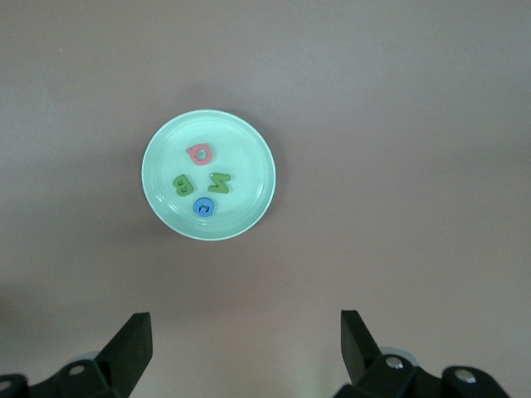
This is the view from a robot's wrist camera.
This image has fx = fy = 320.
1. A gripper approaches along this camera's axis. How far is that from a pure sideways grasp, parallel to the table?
~75°.
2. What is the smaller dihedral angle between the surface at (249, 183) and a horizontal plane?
~3°.
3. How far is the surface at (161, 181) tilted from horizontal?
~23°.
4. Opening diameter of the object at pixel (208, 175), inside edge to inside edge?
~18.8 centimetres.
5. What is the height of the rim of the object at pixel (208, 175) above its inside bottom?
~2.1 centimetres.
